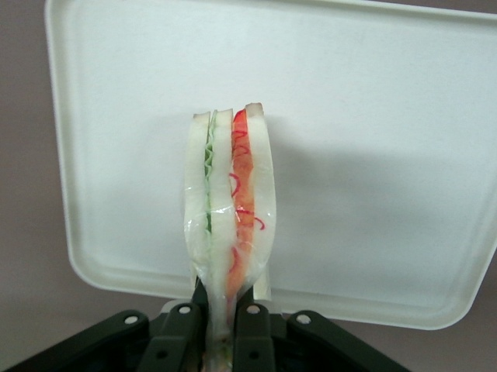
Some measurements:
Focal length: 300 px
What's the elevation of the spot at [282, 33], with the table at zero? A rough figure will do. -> Roughly 0cm
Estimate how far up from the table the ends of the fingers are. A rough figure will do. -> Roughly 11cm
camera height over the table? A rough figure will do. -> Roughly 25cm
